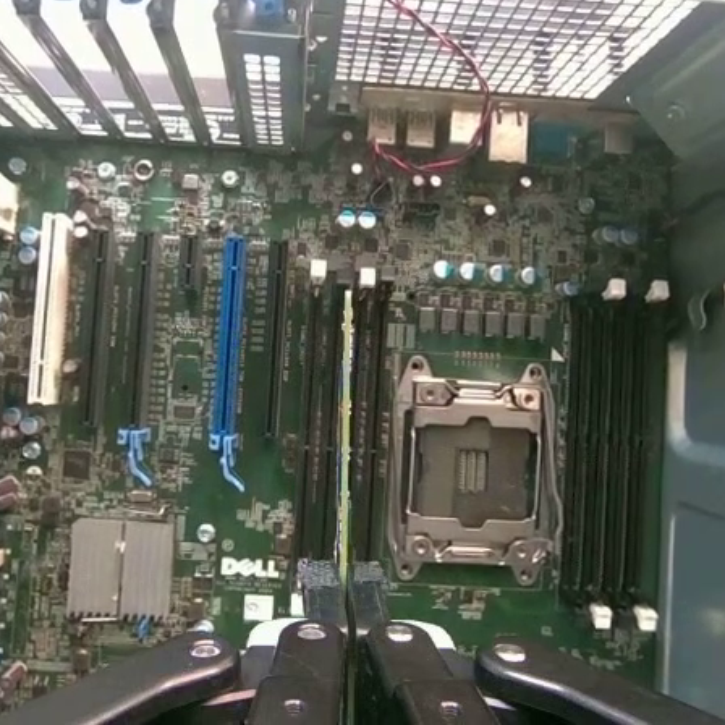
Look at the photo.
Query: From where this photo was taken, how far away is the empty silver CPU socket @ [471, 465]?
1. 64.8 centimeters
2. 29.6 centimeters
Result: 2
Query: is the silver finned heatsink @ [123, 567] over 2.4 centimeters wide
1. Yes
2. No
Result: 1
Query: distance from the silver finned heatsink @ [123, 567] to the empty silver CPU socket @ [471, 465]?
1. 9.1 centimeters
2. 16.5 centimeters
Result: 2
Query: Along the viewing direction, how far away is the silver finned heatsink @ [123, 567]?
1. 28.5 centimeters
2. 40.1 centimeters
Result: 1
